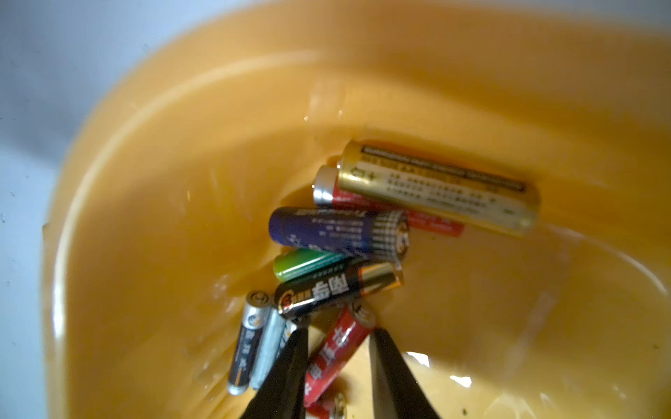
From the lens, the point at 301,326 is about 98mm away.
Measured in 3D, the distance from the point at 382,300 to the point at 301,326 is 36mm.
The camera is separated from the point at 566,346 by 78mm.
